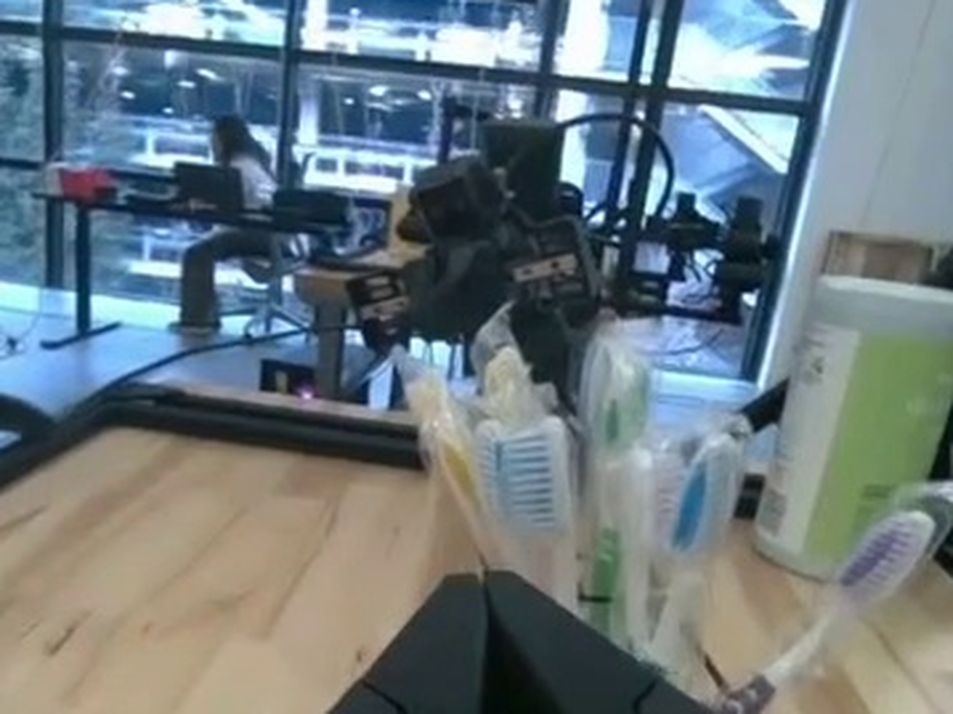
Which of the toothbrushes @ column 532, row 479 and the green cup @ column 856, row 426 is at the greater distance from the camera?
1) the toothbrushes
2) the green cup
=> 2
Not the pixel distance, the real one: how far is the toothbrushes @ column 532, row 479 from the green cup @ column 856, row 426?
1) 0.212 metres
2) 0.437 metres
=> 2
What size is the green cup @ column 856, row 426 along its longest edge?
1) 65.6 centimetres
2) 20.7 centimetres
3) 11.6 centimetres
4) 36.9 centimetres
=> 2
